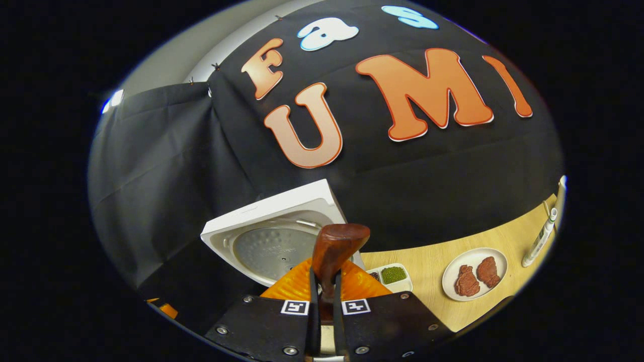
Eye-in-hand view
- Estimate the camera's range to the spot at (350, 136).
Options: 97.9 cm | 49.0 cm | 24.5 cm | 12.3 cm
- 49.0 cm
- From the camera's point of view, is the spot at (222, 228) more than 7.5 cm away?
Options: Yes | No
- Yes
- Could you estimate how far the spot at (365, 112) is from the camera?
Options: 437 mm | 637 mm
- 437 mm
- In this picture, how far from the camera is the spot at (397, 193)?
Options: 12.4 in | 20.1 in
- 20.1 in
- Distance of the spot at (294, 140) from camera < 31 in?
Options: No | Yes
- Yes
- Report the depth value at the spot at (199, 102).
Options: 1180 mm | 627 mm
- 627 mm
